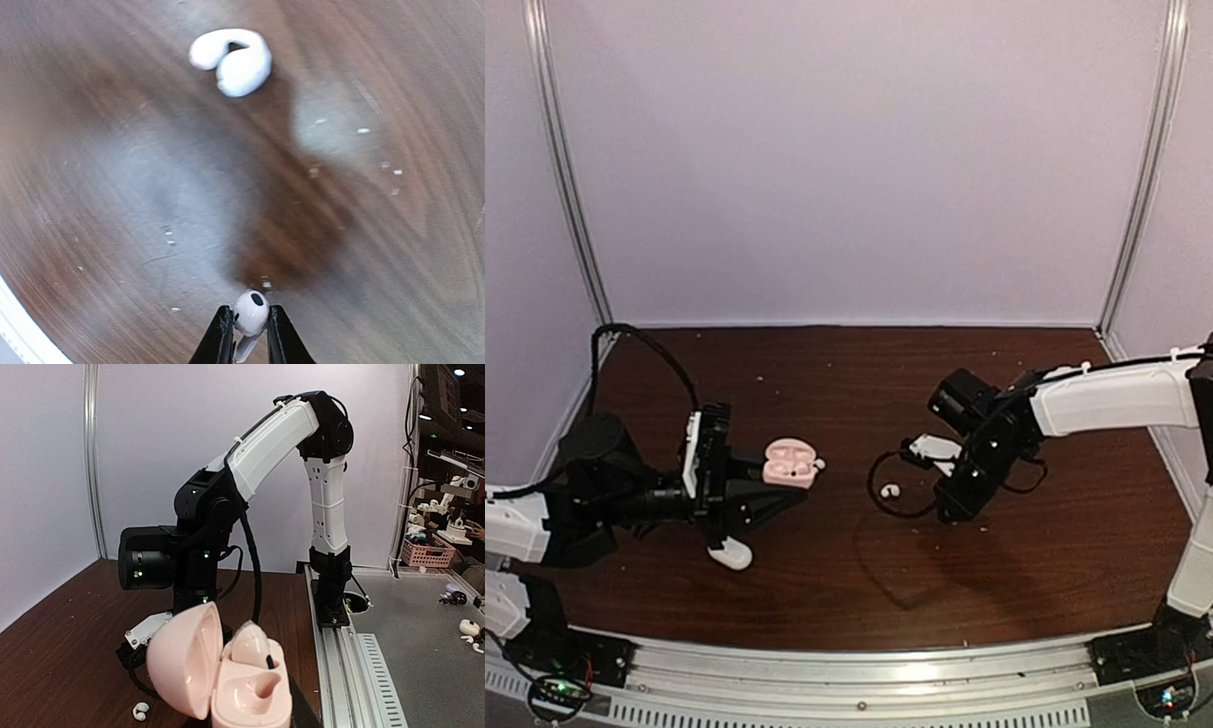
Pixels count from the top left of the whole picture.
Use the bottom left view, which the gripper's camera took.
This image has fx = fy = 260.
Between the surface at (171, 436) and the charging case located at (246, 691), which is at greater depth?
The surface at (171, 436) lies farther out.
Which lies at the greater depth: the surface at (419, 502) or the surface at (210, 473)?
The farther one is the surface at (419, 502).
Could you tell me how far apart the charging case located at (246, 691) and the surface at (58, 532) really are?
About 81.9 cm.
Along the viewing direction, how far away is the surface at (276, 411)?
I'd estimate 33.0 cm.
